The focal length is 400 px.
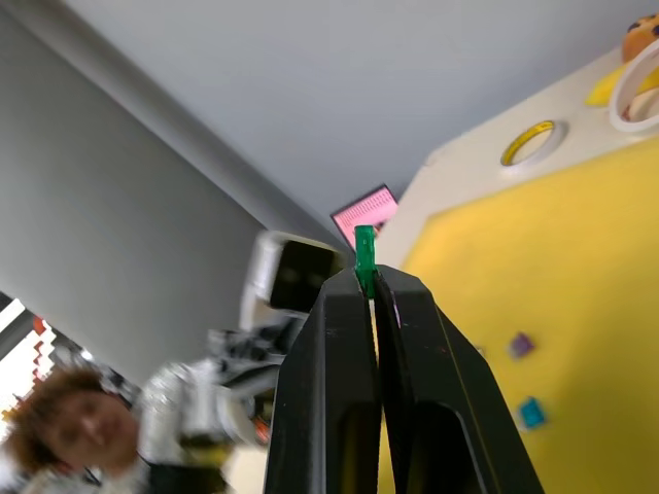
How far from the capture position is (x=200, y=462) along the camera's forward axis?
27.4 cm

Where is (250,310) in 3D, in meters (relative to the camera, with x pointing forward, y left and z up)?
(0.231, 0.045, -0.037)

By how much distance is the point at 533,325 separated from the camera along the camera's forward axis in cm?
30.9

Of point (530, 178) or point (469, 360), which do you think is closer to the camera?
point (469, 360)

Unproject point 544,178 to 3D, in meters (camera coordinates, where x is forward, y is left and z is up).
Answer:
(0.449, -0.239, 0.074)

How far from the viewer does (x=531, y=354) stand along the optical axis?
29.2 cm

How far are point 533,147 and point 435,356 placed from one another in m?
0.58

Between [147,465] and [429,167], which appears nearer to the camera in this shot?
[147,465]

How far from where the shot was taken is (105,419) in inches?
33.80

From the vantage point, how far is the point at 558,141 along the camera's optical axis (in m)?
0.51

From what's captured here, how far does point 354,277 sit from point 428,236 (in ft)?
1.72

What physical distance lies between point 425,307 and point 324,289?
0.064 feet

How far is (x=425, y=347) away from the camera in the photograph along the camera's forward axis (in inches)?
2.54

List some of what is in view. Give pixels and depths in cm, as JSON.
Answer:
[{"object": "green fuse", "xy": [365, 259], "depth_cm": 9.3}]

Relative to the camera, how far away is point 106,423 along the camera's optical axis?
85.7 cm

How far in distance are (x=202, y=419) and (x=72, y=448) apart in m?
0.80

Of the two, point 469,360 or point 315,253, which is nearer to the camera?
point 469,360

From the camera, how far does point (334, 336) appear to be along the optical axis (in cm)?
6.6
